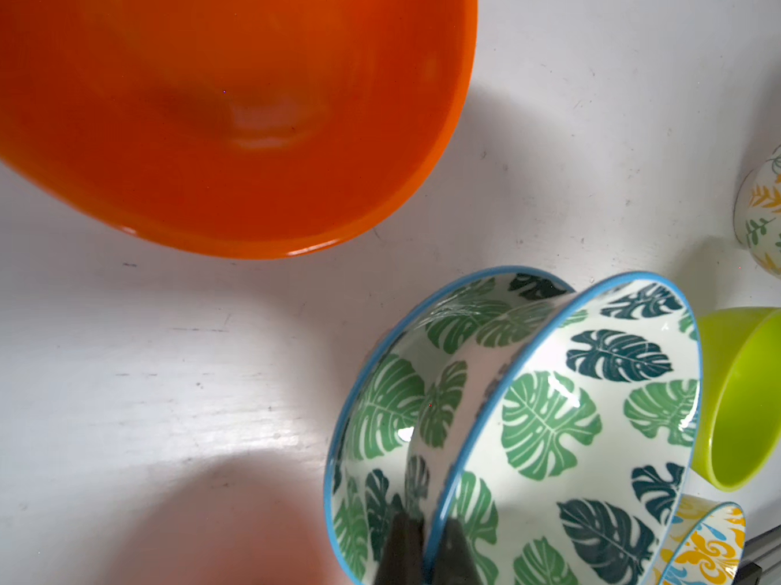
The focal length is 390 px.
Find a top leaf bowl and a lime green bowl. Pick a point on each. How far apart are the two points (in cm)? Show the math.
Top leaf bowl: at (553, 441), depth ≈ 16.3 cm
Lime green bowl: at (731, 447), depth ≈ 27.3 cm
Offset across the image ≈ 16.4 cm
Depth offset = 27.3 - 16.3 = 11.0 cm
Straight-line distance = √(offset across the image² + depth offset²) = √(16.4² + 11.0²) = 19.7 cm
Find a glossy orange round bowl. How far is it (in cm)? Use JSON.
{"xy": [238, 113], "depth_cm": 11.7}
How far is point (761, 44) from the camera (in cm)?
26.1
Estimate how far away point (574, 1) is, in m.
0.18
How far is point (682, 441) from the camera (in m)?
0.14
